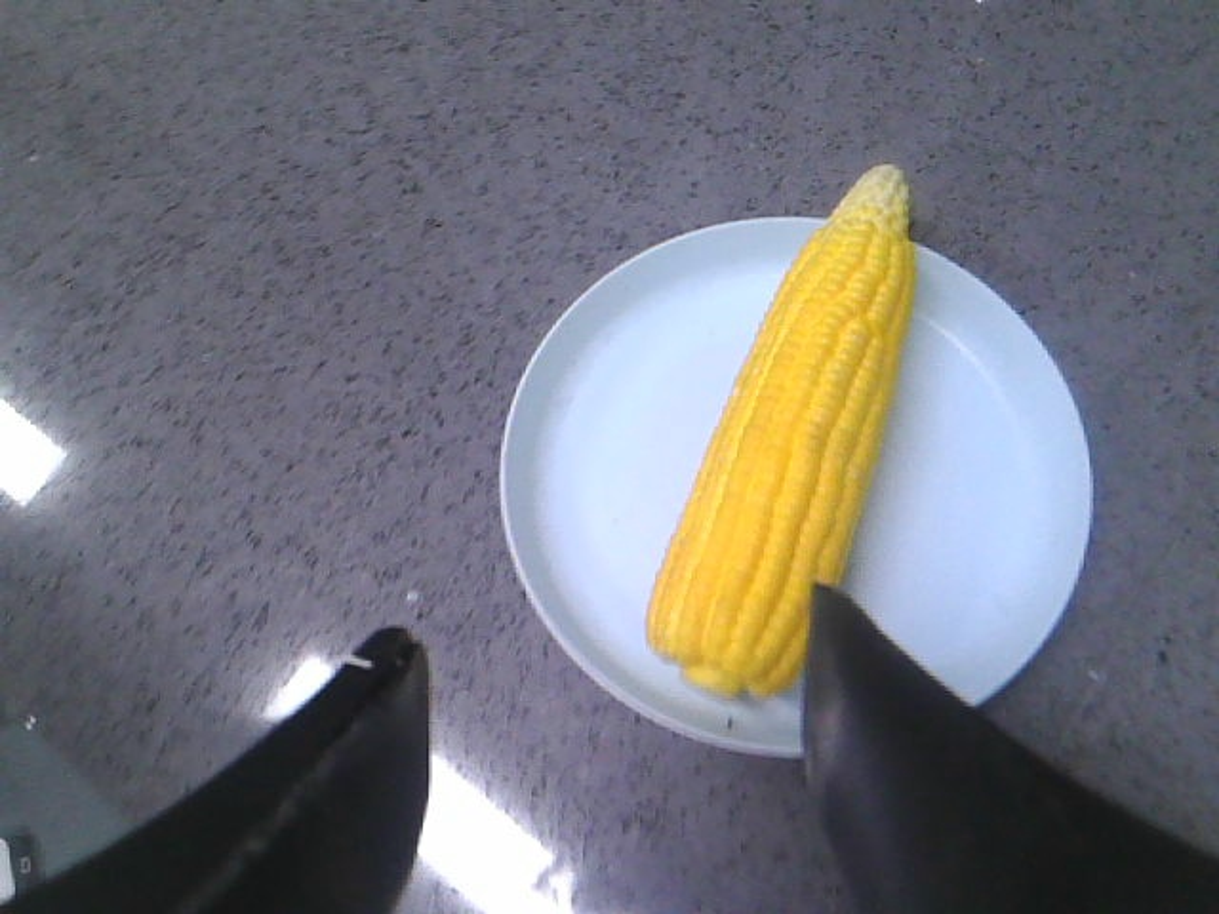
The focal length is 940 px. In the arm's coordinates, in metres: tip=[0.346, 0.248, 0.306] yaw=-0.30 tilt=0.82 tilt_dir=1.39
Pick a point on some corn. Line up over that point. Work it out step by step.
Corn: at (772, 513)
Where the gripper would land: (704, 812)
Offset right in the image ≈ 0.027 m
Offset up in the image ≈ 0.076 m
Image right, in the arm's axes = (cos(yaw), sin(yaw)) = (cos(-0.30), sin(-0.30)) = (0.955, -0.296)
Image up, in the arm's axes = (-sin(yaw), cos(yaw)) = (0.296, 0.955)
Move = offset right × image right + offset up × image up = 0.027 × (0.955, -0.296) + 0.076 × (0.296, 0.955) = (0.048, 0.065) m
Goal = tip + move = (0.346, 0.248) + (0.048, 0.065) = (0.394, 0.313) m
Length of the move = √(0.048² + 0.065²) = 0.081 m
Lined up to begin with (within 0.02 m)? 0.081 ≥ 0.02, so no
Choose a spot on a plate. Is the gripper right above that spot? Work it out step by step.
Plate: at (966, 556)
Where the gripper would land: (704, 812)
Offset right in the image ≈ 0.087 m
Offset up in the image ≈ 0.073 m
Image right, in the arm's axes = (cos(yaw), sin(yaw)) = (cos(-0.30), sin(-0.30)) = (0.955, -0.296)
Image up, in the arm's axes = (-sin(yaw), cos(yaw)) = (0.296, 0.955)
Move = offset right × image right + offset up × image up = 0.087 × (0.955, -0.296) + 0.073 × (0.296, 0.955) = (0.105, 0.044) m
Goal = tip + move = (0.346, 0.248) + (0.105, 0.044) = (0.451, 0.292) m
Length of the move = √(0.105² + 0.044²) = 0.114 m
Lined up (within 0.02 m)? 0.114 ≥ 0.02, so no
